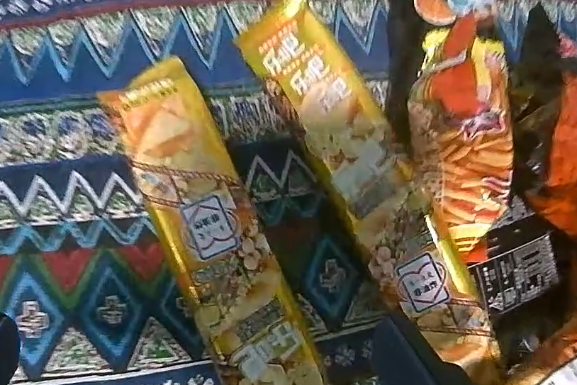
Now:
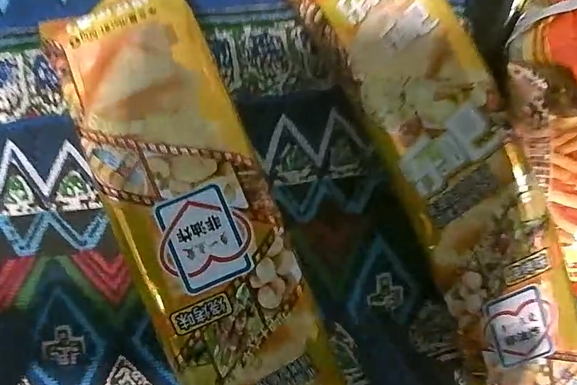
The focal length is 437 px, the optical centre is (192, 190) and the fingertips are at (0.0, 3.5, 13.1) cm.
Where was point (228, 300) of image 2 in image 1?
[225, 265]
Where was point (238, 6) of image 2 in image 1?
[226, 82]
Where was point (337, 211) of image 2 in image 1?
[295, 218]
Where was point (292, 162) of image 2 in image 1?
[263, 186]
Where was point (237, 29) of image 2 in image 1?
[226, 98]
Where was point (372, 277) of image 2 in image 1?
[322, 262]
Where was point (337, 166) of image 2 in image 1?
[294, 188]
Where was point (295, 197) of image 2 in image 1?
[266, 209]
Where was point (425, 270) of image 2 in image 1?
[355, 251]
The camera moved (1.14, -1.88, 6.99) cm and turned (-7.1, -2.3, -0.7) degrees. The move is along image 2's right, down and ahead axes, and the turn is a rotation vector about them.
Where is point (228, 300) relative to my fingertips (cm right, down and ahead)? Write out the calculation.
In image 1: (225, 265)
Lens distortion: small
Without the rotation = (225, 265) rotated by (7.1, 2.3, 0.7) degrees = (242, 211)
Disparity in y = 211 - 300 = -89 px
Pixels from centre = 211 - 190 = 21 px
Depth = (focal length · move down - pixels from centre · move ahead) / disparity = (437 · (-1.88) - 21 · 6.99) / (-89) = (-821.56 - 146.79) / (-89) = -968.35 / (-89) = 10.9 cm
Right of the camera = (x - centre x) · depth / focal length = (228 - 192) · 10.9 / 437 = 0.9 cm
Down from the camera = (y - centre y) · depth / focal length = (300 - 190) · 10.9 / 437 = 2.7 cm
Offset = (right, down, depth) - fingertips = (0.9, 2.7, 10.9) - (0.0, 3.5, 13.1) = (0.9, -0.8, -2.2) cm
If I closed now, would that point be between the fingertips? maybe
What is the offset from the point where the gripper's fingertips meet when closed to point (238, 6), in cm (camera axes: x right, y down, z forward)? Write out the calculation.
In image 1: (226, 82)
Lens distortion: too large to triangulate
Depth by eye ≈ 14.0 cm
Right of the camera ≈ 1.6 cm
Down from the camera ≈ -6.3 cm
Offset = (right, down, depth) - fingertips = (1.6, -6.3, 14.0) - (0.0, 3.5, 13.1) = (1.6, -9.8, 0.9) cm
If I closed now, would that point be between the fingertips? no
